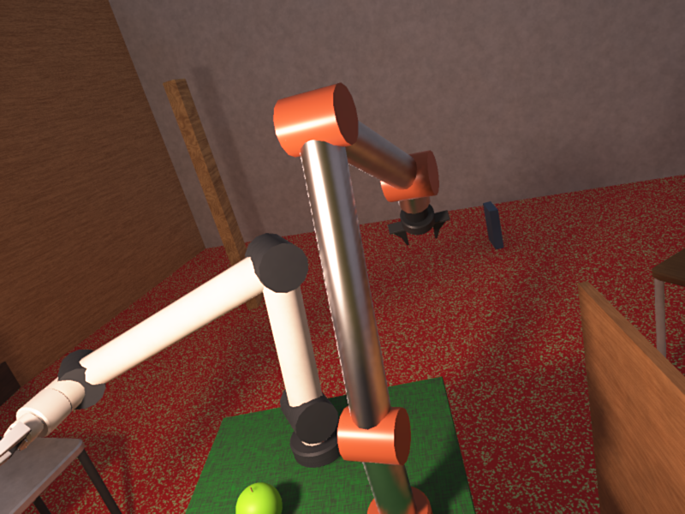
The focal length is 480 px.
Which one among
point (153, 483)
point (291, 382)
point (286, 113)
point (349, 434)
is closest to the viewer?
point (286, 113)

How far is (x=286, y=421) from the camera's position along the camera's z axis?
105.0cm

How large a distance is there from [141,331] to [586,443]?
4.801 feet

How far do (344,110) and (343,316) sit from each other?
25.9 centimetres

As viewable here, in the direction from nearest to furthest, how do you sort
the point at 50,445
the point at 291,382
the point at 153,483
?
the point at 291,382, the point at 50,445, the point at 153,483

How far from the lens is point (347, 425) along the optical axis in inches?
26.21

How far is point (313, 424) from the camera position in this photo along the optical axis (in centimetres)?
87.7

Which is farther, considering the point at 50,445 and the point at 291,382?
the point at 50,445

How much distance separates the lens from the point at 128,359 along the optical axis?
88.5 centimetres

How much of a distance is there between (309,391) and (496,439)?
1.117 metres

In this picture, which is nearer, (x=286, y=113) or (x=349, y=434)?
(x=286, y=113)

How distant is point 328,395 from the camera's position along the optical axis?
2.209 meters

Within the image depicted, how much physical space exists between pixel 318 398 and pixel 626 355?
21.02 inches

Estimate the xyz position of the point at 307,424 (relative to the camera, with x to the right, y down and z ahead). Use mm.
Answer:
(-63, 302, 871)

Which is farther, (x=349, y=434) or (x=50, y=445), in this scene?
(x=50, y=445)

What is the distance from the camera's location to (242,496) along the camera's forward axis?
796mm

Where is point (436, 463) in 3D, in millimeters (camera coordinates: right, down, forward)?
(163, 359, 839)

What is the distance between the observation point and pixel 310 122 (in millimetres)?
575

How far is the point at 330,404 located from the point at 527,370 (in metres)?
1.390

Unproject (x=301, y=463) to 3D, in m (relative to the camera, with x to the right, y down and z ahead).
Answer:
(-0.077, 0.390, 0.911)

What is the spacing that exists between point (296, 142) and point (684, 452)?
0.687m

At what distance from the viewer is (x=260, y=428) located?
3.451 ft

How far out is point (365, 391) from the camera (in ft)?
2.101
